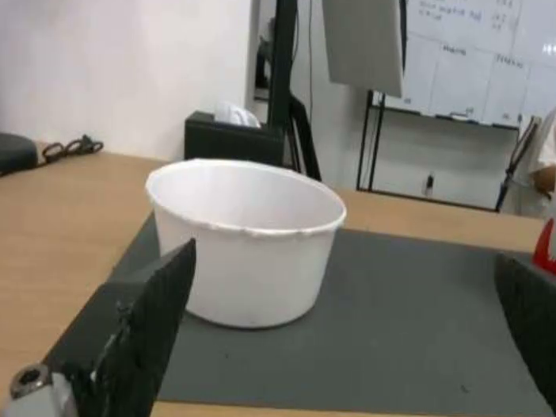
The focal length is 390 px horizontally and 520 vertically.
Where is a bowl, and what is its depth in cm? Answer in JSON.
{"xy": [246, 239], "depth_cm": 35.6}
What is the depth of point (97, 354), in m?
0.076
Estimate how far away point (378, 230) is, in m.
0.733
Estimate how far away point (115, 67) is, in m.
0.821
